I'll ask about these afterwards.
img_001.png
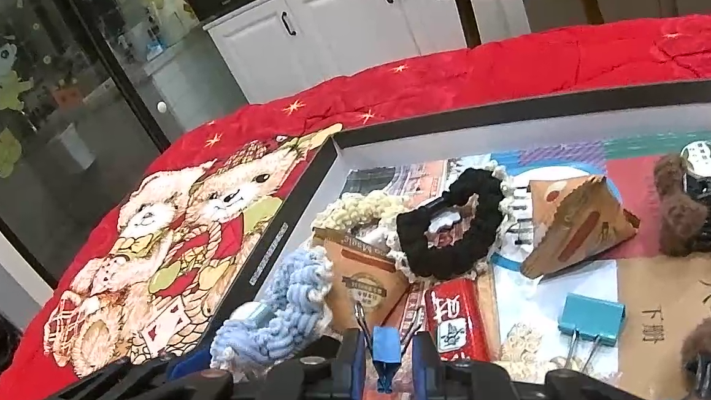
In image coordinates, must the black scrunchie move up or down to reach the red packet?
down
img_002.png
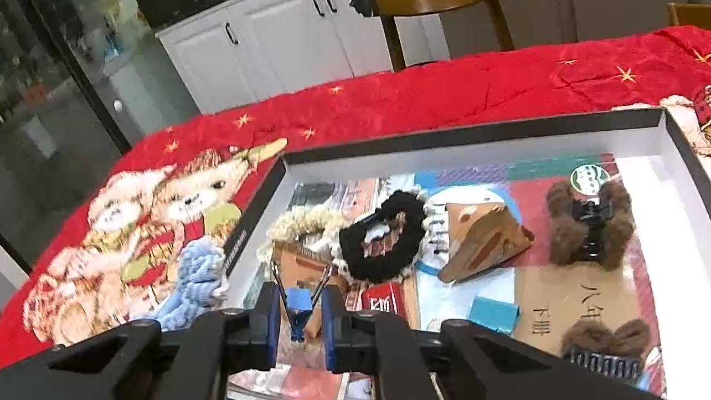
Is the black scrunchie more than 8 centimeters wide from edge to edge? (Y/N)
N
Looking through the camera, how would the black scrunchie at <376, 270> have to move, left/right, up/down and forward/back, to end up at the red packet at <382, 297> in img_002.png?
0.1 centimeters to the right, 1.4 centimeters down, 1.4 centimeters back
